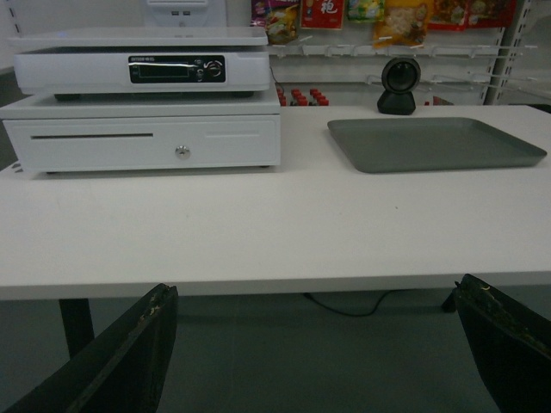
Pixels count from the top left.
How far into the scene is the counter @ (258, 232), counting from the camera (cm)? The counter @ (258, 232) sits about 41.5cm away.
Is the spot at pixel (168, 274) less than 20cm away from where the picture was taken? No.
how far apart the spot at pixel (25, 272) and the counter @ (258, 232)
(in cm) I get 24.3cm.
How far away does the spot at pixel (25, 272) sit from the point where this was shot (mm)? It's 352mm away.
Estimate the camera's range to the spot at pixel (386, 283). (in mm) Roughly 354mm from the viewpoint.
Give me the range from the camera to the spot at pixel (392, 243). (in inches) 15.6in.
